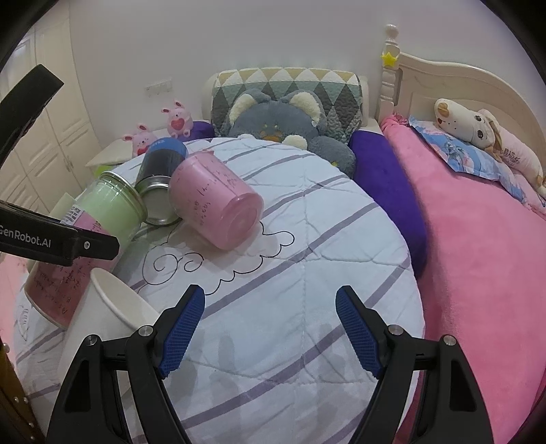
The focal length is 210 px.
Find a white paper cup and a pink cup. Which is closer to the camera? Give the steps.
White paper cup: at (111, 310), depth ~ 7.8 cm
Pink cup: at (209, 196), depth ~ 14.9 cm
Comparison: 7.8 < 14.9
Closer: white paper cup
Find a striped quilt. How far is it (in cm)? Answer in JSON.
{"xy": [270, 369], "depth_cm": 11.3}
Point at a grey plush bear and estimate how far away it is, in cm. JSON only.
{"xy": [294, 121], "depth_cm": 67.1}
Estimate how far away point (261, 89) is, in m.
0.731
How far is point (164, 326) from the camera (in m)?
0.074
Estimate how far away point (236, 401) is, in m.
0.098
